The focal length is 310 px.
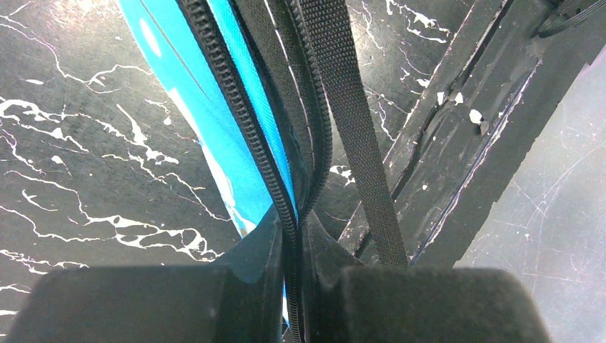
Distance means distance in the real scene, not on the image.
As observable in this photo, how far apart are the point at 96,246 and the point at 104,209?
35mm

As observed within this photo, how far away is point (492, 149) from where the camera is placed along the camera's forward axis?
1.106ft

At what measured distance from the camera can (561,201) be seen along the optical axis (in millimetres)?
382

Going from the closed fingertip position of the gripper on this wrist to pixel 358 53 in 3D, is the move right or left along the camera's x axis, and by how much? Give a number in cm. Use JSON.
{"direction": "right", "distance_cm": 5.7}

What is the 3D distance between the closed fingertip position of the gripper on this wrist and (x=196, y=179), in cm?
15.1

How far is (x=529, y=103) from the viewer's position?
33.2 centimetres

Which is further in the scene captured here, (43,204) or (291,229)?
(43,204)

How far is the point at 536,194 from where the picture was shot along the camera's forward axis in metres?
0.37

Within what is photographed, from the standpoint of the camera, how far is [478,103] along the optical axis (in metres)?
0.32

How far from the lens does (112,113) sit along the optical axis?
0.24 metres

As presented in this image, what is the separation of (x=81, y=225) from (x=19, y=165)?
0.211 ft

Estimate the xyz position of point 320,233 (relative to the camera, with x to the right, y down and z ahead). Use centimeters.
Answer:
(0.8, 2.0, 10.6)

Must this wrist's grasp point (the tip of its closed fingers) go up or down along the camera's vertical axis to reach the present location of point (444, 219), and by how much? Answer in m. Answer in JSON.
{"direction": "down", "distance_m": 0.032}

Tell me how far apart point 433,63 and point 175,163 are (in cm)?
25.7

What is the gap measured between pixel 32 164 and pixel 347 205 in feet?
0.89

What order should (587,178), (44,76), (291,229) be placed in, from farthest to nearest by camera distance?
(587,178) > (44,76) > (291,229)

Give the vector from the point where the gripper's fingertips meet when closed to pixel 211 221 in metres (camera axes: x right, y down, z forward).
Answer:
(-0.076, 0.025, 0.136)

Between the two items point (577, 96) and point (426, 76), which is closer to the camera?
point (426, 76)

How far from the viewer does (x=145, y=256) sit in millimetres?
279

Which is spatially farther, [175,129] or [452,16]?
[452,16]

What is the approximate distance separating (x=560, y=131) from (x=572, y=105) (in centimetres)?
3.0

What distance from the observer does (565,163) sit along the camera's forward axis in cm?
36.7

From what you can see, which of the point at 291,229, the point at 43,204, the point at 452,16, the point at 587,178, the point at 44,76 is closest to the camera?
the point at 291,229

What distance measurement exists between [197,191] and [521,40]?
35.5cm

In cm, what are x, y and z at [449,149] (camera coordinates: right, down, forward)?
(16.2, -2.7, 32.8)

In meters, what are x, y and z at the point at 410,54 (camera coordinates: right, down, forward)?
(0.106, -0.113, 0.289)

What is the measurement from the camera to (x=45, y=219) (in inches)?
9.95
